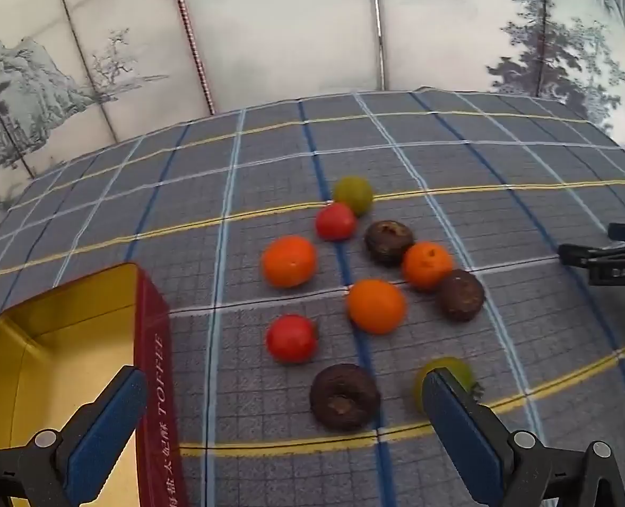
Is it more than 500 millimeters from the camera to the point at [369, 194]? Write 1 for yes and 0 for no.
0

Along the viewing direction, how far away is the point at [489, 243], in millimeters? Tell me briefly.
The range from the camera to the point at [489, 243] is 285 millimeters.

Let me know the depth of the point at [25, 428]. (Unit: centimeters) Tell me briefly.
In this image, the depth of the point at [25, 428] is roughly 15.7 centimeters.

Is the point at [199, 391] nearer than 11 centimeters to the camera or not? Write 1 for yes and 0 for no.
0

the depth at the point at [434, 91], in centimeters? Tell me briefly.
The z-distance from the camera to the point at [434, 91] is 71.7 centimeters.

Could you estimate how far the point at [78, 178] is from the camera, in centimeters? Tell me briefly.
The point at [78, 178] lies at roughly 52.4 centimeters from the camera.

